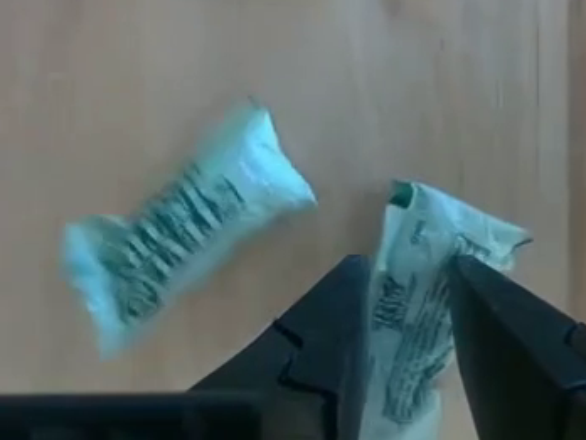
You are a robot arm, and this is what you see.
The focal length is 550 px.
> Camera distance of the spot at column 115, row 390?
About 12.7 cm
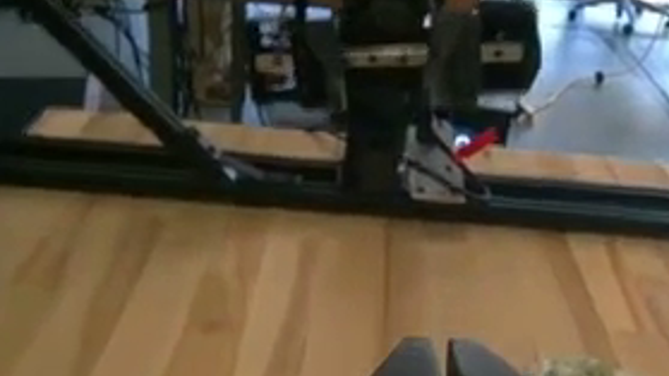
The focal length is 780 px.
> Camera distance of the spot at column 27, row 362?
About 49.7 cm
